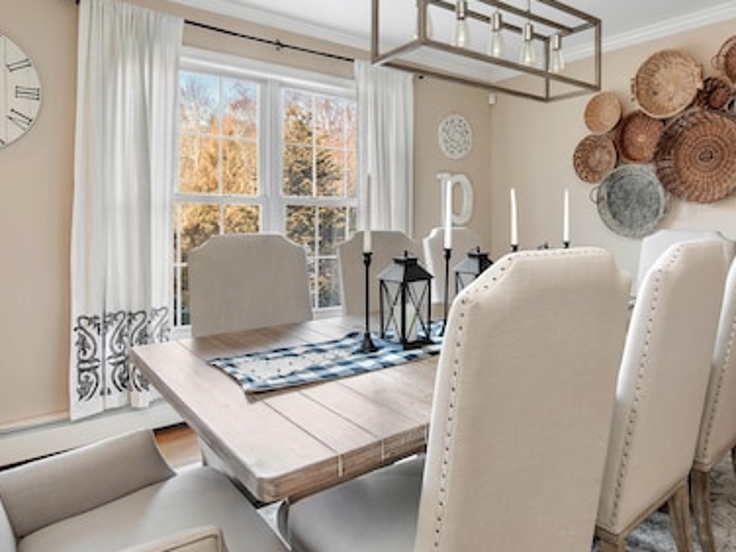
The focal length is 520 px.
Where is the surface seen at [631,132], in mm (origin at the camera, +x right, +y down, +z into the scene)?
(1816, -990, 3254)

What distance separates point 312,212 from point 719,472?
281 cm

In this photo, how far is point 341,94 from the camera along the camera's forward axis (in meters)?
3.68

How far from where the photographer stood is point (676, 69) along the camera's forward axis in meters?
2.93

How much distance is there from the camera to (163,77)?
2987 mm

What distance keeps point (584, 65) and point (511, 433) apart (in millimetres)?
3601

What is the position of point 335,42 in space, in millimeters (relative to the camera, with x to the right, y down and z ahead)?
(-209, -1650, 3568)

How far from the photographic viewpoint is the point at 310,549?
125 centimetres

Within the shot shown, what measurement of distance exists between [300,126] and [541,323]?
3.07 m

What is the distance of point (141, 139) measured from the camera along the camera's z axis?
2.95 m

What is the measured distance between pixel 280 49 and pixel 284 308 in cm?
190

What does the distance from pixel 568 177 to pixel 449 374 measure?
3402mm

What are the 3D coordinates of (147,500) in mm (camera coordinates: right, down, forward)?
(-519, 537, 1436)

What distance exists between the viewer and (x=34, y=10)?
272cm

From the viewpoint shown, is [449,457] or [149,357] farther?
[149,357]

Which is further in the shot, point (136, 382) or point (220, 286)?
point (136, 382)

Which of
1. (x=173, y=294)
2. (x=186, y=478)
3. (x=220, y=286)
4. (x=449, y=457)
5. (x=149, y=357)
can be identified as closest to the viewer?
(x=449, y=457)

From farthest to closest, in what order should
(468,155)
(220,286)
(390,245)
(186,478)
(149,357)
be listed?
(468,155)
(390,245)
(220,286)
(149,357)
(186,478)

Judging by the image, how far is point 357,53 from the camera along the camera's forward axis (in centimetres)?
366

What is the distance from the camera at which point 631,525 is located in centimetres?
131

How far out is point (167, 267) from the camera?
3.11 metres

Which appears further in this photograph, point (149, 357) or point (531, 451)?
point (149, 357)

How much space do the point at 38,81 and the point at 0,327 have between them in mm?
1209
